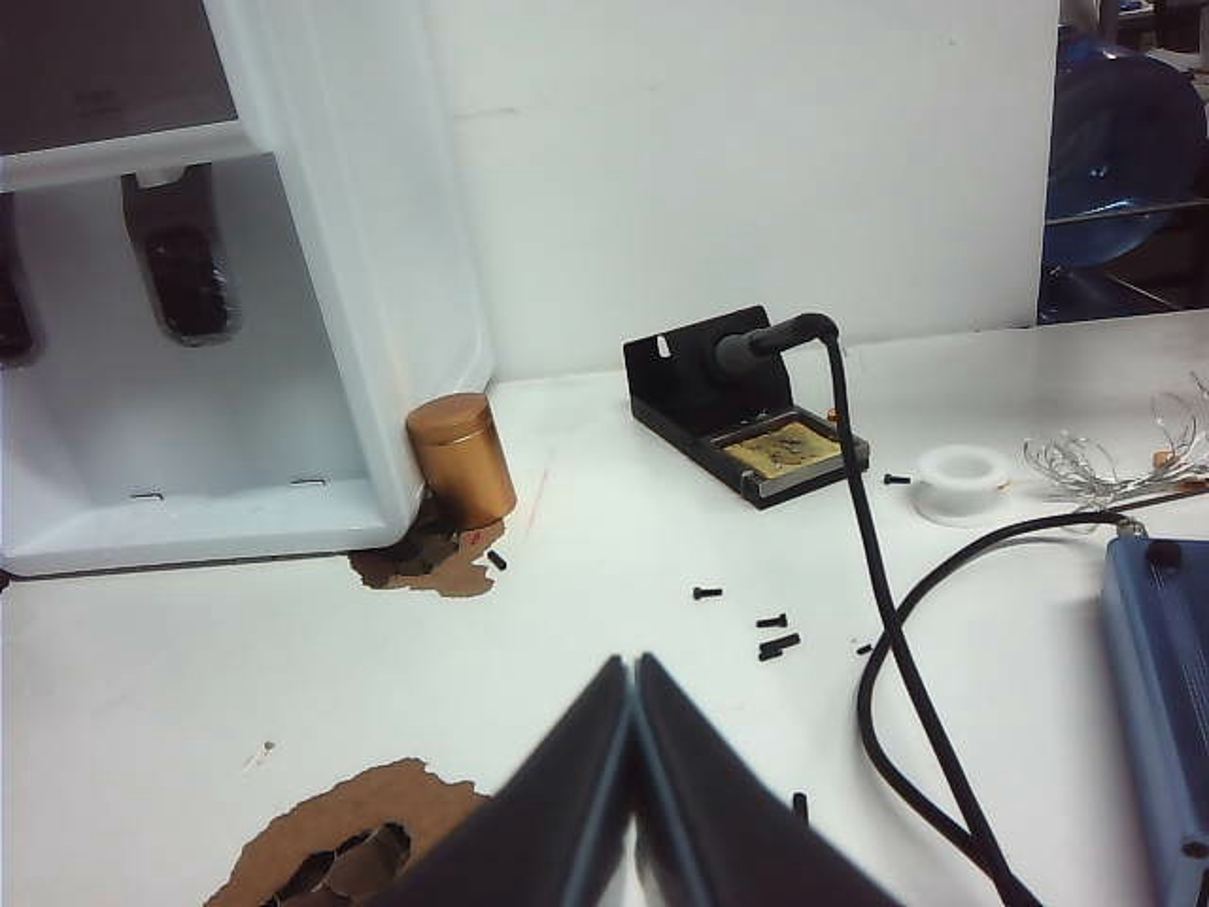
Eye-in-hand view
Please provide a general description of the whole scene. The photo shows a white work surface with a soldering iron resting in a black stand, a copper-coloured cylinder beside a large white container-like structure, and several small black screws scattered about. A white spool, a tangle of thin wires and part of a blue device are on the right, while dark gripper fingers extend in from the bottom edge. Some patches of the surface are brown and ragged, and a large blue transparent bottle is visible in the background.
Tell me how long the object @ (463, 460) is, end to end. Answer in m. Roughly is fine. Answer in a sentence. Measured end to end, the object @ (463, 460) is approximately 0.08 m.
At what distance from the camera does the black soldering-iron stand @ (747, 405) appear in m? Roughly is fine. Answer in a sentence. Seen from the camera, the black soldering-iron stand @ (747, 405) lies at a depth of 0.53 m.
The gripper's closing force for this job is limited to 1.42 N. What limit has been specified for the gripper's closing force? The closing force is limited to 1.42 N.
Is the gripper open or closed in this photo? It appears closed.
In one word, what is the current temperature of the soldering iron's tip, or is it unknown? Unknown
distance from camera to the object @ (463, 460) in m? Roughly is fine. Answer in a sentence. The object @ (463, 460) is at a depth of 0.47 m.
